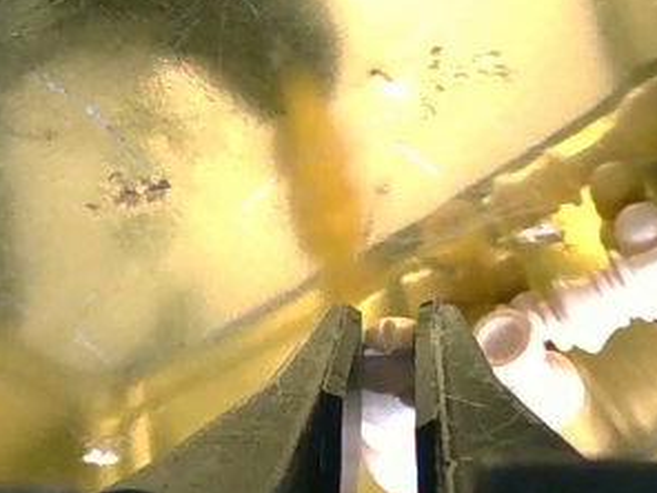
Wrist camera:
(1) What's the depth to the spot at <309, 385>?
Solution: around 109 millimetres
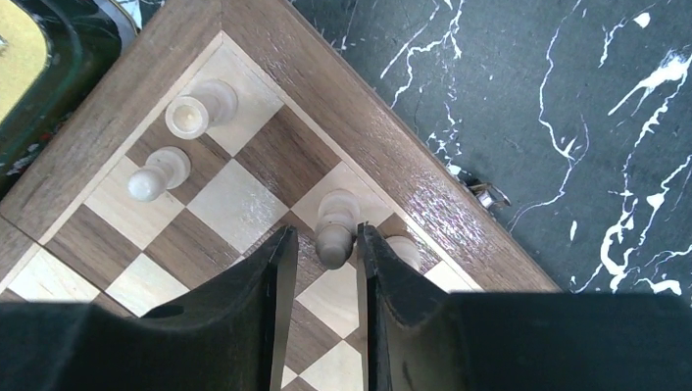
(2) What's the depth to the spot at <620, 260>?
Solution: around 209 millimetres
